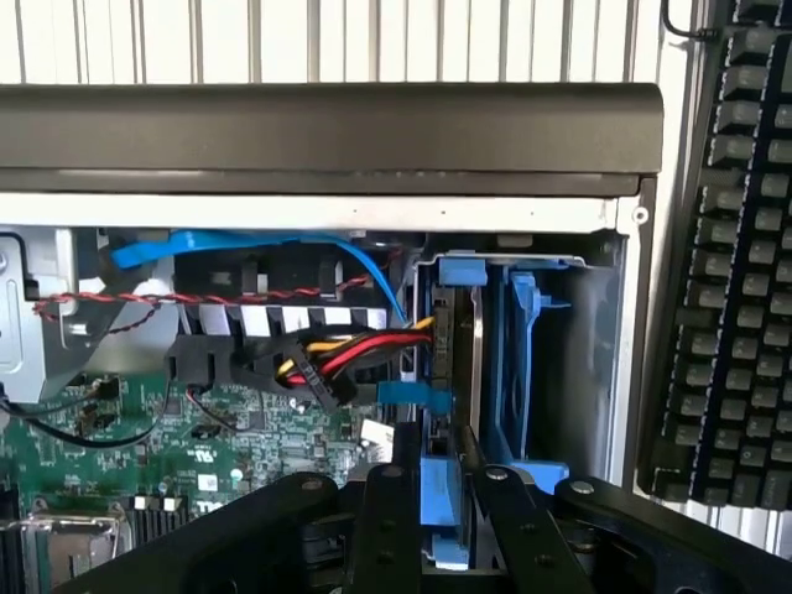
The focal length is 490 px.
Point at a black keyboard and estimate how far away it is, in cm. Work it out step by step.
Position in the image: (719, 446)
Opposite edges: (715, 47), (715, 505)
Apparent size = 505 - 47 = 458 px
Real size ≈ 28.3 cm
Distance = focal length * real size / apparent size = 490 * 28.3 / 458 = 30.3 cm
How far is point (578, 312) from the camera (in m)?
0.204
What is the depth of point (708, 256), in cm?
28.6
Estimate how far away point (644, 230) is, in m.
0.154
